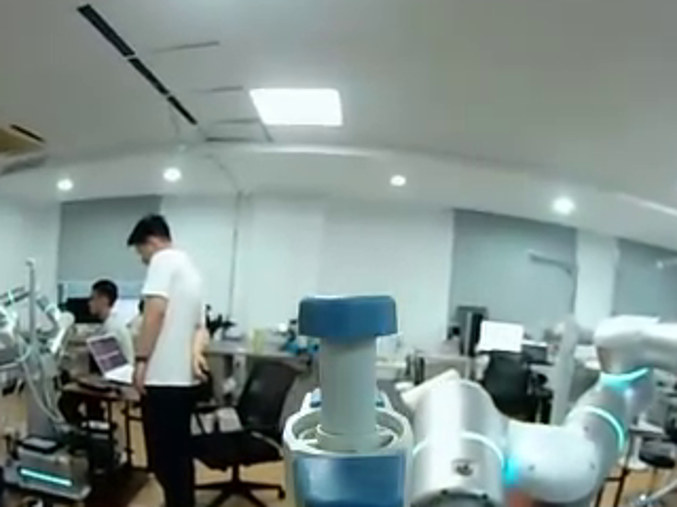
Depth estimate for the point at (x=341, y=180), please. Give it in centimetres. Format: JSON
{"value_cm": 479.7}
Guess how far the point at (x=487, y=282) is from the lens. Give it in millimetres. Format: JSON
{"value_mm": 5396}
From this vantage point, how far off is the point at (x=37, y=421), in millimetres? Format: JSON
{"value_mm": 2285}
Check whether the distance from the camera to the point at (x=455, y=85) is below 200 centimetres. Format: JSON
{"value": false}
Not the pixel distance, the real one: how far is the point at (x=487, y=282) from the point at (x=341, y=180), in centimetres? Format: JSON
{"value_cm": 220.6}
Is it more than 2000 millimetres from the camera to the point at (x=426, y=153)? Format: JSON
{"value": true}
